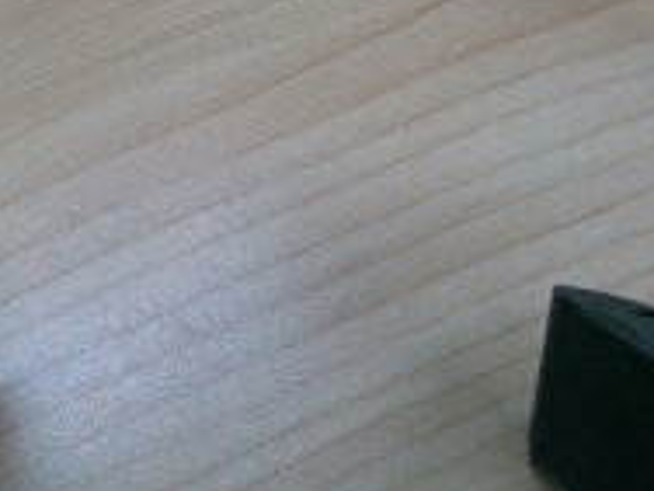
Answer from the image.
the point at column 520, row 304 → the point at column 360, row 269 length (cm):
2.4
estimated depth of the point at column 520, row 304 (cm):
12.0
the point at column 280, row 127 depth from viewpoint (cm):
13.1
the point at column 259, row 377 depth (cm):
10.6
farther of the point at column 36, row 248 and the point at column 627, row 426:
point at column 36, row 248
